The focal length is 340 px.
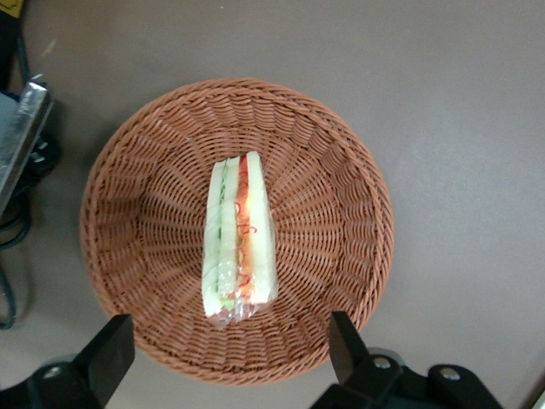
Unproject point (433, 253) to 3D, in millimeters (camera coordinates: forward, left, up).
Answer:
(361, -174, -53)

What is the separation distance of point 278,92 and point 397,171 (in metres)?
0.151

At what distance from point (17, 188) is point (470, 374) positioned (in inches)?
15.55

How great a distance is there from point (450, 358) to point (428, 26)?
1.171 ft

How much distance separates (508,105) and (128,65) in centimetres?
38.6

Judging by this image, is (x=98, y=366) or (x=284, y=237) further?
(x=284, y=237)

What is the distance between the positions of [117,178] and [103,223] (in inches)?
1.78

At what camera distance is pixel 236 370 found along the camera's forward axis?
1.109ft

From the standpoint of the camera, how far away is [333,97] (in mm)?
341

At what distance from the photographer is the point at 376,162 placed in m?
0.349

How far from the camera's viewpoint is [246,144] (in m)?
0.340

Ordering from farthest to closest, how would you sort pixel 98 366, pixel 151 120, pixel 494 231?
pixel 494 231 → pixel 151 120 → pixel 98 366

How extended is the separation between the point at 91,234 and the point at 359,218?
254 millimetres

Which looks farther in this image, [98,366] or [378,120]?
[378,120]

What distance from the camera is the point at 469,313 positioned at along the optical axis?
0.369m

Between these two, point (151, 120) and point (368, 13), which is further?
point (368, 13)

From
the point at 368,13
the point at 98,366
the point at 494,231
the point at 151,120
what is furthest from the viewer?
the point at 494,231

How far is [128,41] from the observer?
1.118 ft

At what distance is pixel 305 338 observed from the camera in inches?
13.42

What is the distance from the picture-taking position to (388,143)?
0.346m

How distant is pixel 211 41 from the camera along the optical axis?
33.8cm

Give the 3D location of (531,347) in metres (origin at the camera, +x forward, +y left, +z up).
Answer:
(0.372, -0.291, -0.160)

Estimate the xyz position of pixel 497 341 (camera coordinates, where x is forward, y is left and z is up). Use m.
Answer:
(0.373, -0.253, -0.154)
